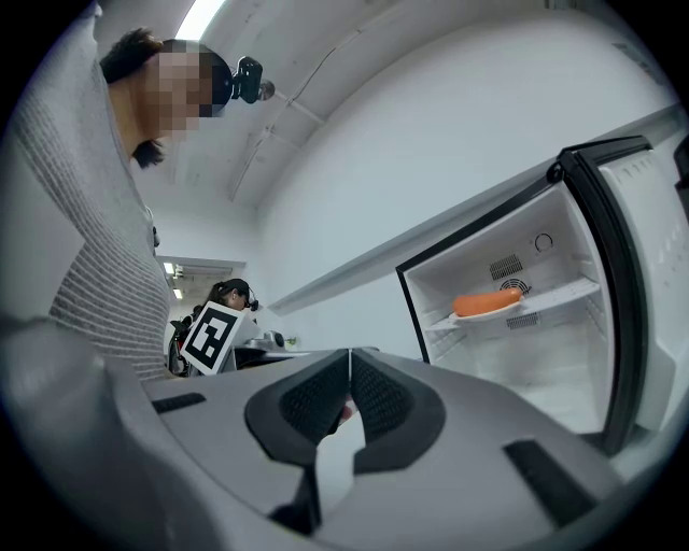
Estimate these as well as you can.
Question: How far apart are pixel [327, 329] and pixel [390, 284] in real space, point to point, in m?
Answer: 0.761 m

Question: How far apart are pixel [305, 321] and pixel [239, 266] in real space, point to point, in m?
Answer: 1.593 m

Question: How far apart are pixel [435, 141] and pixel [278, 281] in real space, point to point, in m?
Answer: 2.138 m

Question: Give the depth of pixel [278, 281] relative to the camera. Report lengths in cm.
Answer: 200.3 cm

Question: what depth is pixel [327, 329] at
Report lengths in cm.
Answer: 148.1 cm

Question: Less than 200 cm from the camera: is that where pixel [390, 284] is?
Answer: Yes

